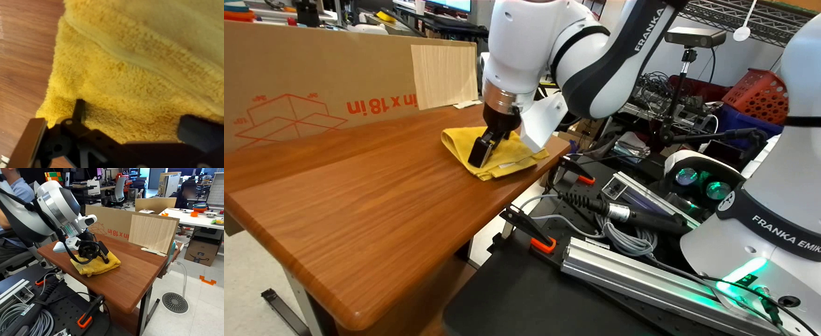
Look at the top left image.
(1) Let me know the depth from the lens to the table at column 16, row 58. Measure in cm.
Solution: 18.6 cm
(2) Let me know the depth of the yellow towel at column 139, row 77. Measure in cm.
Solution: 12.9 cm
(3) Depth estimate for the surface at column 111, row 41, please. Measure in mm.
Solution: 126 mm
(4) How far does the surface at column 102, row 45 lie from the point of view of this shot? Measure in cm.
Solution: 13.0 cm
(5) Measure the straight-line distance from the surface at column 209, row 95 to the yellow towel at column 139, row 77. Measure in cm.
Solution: 4.8 cm
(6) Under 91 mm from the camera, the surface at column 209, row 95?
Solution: no
